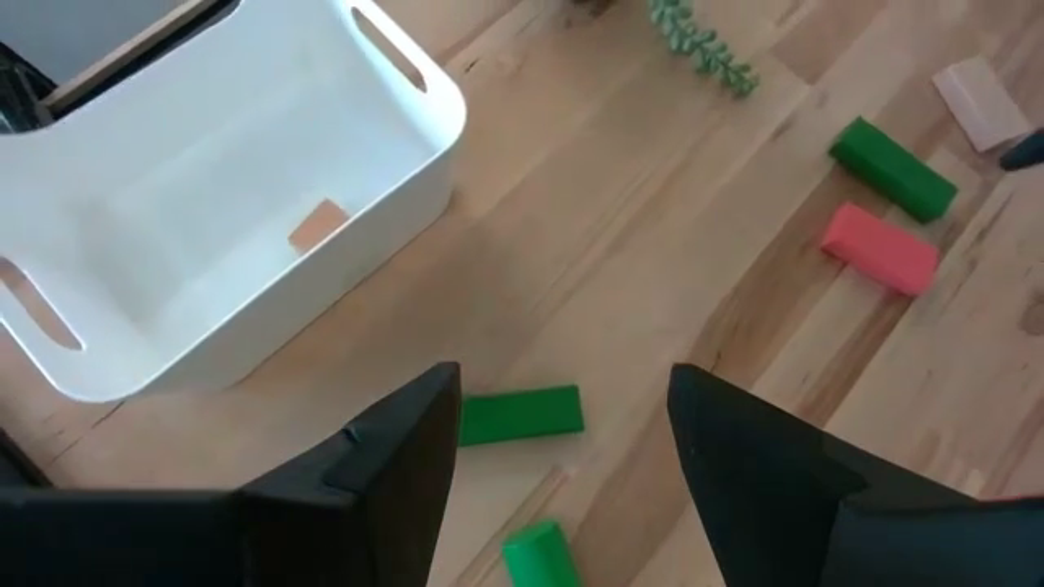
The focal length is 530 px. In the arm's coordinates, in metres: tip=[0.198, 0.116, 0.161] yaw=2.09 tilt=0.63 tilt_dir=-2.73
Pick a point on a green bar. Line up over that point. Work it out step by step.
Green bar: at (519, 414)
Going straight down, the gripper lands at: (520, 424)
Gap right in the picture ≈ -0.001 m
Gap up in the picture ≈ 0.005 m
Picture right, in the arm's axes = (cos(yaw), sin(yaw)) = (cos(2.09), sin(2.09)) = (-0.496, 0.868)
Picture up, in the arm's axes = (-sin(yaw), cos(yaw)) = (-0.868, -0.496)
Move = gap right × picture right + gap up × picture up = -0.001 × (-0.496, 0.868) + 0.005 × (-0.868, -0.496) = (-0.004, -0.003) m
Target = tip + move = (0.198, 0.116) + (-0.004, -0.003) = (0.194, 0.113) m
Distance to move = √((-0.004)² + (-0.003)²) = 0.005 m
Lined up before moving (within 0.02 m)? 0.005 < 0.02, so yes
